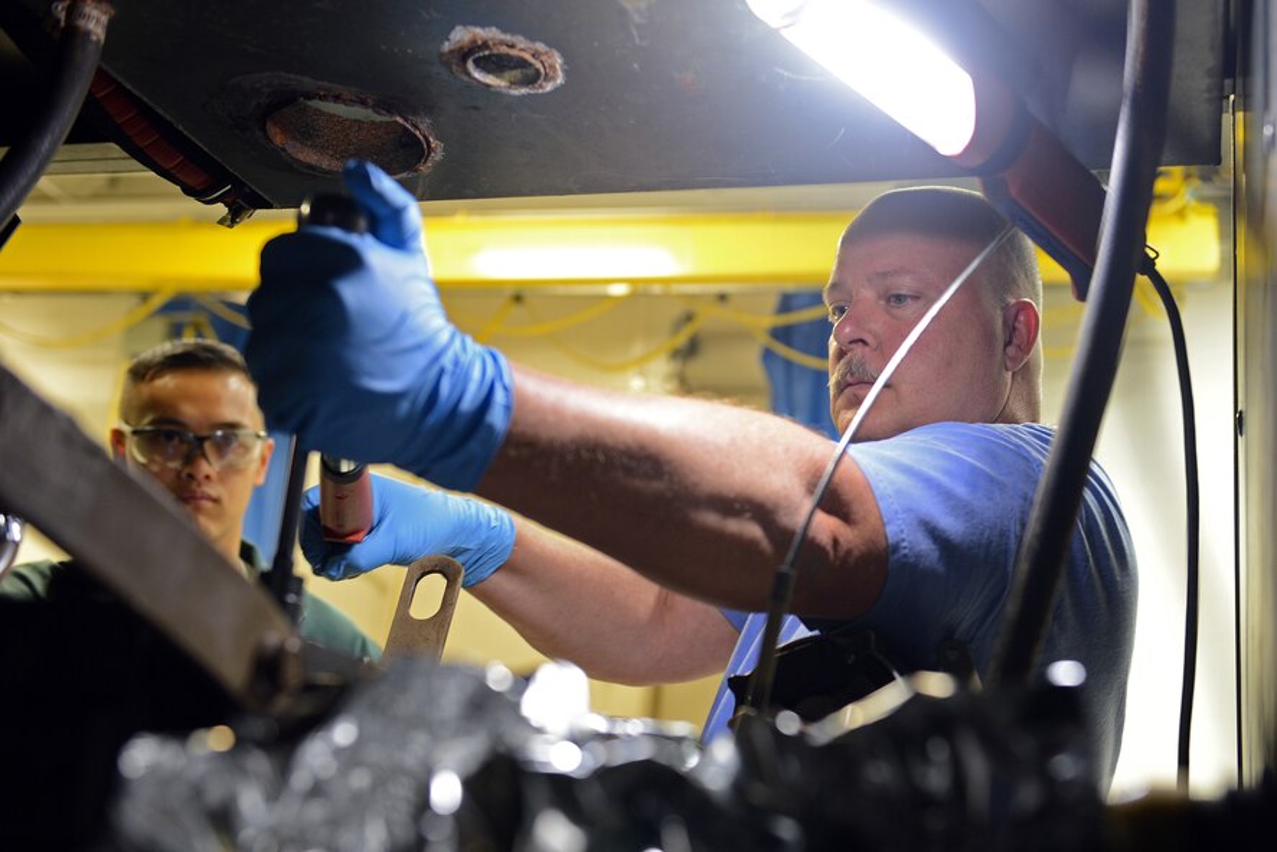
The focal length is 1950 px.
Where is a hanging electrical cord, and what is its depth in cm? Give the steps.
Position in the image: (1188, 513)
Edge pixels: (1149, 250), (1184, 790)
Span in pixels = √((1184 − 1149)² + (790 − 250)²) = 541 px
Physical span ≈ 45.9 cm
Distance = focal length × physical span ÷ span in pixels = 1950 × 45.9 ÷ 541 = 165.4 cm
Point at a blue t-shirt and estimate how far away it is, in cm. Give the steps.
Position in the image: (976, 565)
Edge pixels: (725, 613), (1132, 600)
Span in pixels = √((1132 − 725)² + (613 − 600)²) = 407 px
Physical span ≈ 35.7 cm
Distance = focal length × physical span ÷ span in pixels = 1950 × 35.7 ÷ 407 = 171.0 cm
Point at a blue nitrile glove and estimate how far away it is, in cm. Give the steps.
Position in the image: (372, 346)
Edge pixels: (300, 228), (464, 487)
Span in pixels = √((464 − 300)² + (487 − 228)²) = 307 px
Physical span ≈ 21.1 cm
Distance = focal length × physical span ÷ span in pixels = 1950 × 21.1 ÷ 307 = 134.0 cm
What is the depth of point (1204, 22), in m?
1.596
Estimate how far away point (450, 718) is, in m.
1.088
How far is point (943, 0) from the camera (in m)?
1.531
